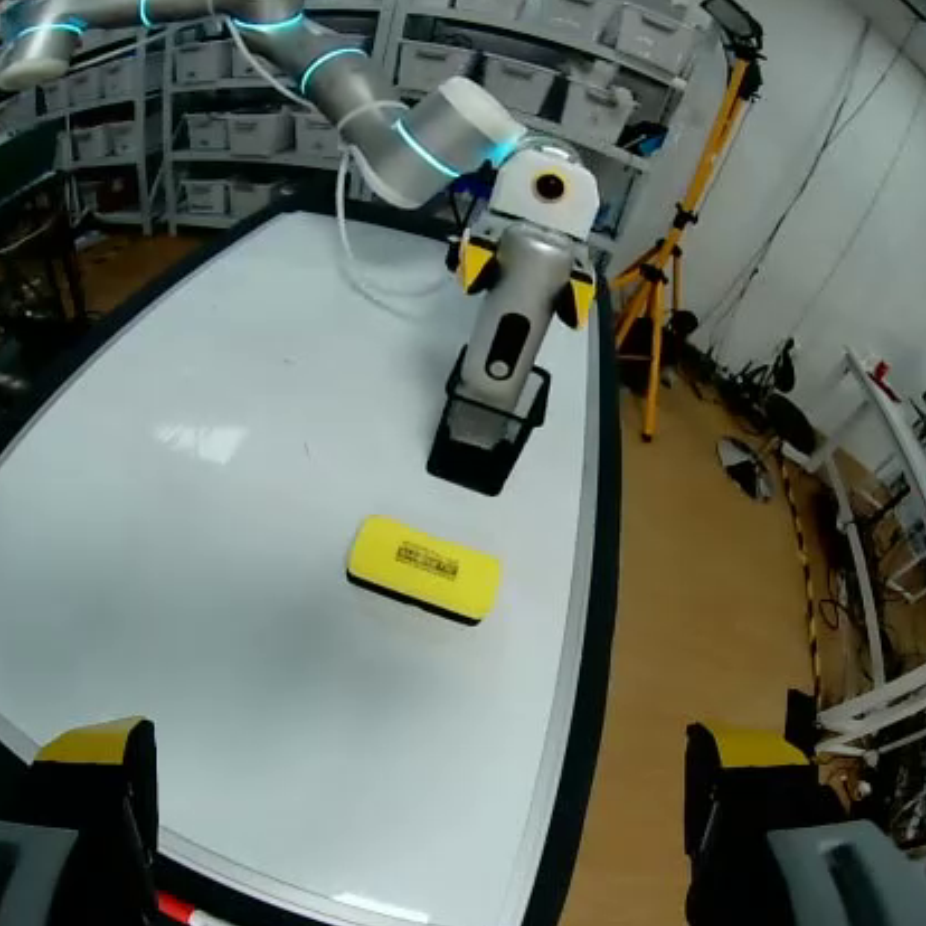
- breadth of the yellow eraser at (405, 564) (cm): 5.3
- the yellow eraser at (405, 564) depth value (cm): 34.1
